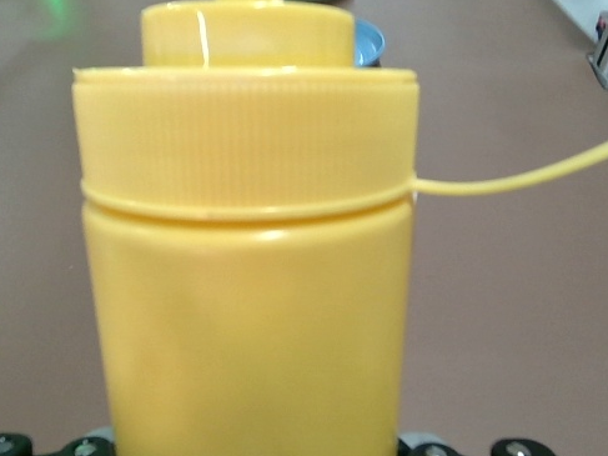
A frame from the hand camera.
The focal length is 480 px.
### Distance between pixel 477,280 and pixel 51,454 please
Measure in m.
Roughly 0.337 metres.

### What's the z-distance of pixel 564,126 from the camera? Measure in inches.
Its depth is about 21.4 inches.

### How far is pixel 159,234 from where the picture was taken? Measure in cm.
Pixel 159,234 sits about 6.8 centimetres away.

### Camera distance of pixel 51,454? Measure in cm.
Close to 10.8 centimetres.

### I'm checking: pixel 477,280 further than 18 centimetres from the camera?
yes

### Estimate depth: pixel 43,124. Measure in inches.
Close to 22.3 inches.

